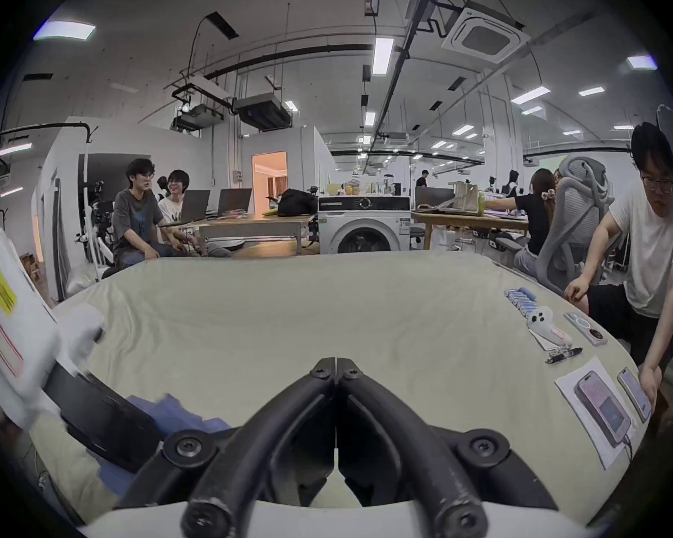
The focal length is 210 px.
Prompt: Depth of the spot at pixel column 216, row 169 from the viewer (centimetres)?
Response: Approx. 502.5 cm.

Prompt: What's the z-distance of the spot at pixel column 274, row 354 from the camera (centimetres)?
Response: Approx. 34.0 cm.

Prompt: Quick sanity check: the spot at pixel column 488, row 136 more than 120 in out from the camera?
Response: Yep.

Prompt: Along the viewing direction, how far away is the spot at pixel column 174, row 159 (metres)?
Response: Approx. 3.758 m.

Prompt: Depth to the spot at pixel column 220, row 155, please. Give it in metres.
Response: Approx. 4.916 m.

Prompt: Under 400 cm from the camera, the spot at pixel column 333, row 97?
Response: Nope.

